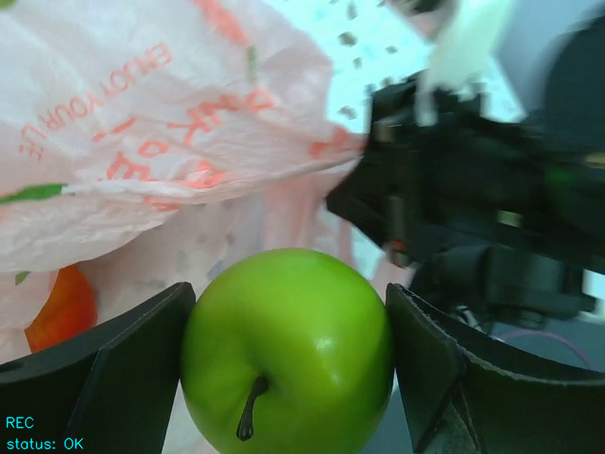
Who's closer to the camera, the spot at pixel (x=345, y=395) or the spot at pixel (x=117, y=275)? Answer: The spot at pixel (x=345, y=395)
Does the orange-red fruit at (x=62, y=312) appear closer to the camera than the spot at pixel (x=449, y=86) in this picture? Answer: Nope
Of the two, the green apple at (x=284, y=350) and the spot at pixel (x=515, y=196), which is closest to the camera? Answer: The green apple at (x=284, y=350)
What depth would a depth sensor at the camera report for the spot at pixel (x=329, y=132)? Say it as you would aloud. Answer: Twenty centimetres
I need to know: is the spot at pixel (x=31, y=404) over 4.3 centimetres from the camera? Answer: Yep
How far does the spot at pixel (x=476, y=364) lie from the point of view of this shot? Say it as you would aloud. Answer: Seven centimetres
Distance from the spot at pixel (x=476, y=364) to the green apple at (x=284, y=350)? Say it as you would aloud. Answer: Five centimetres
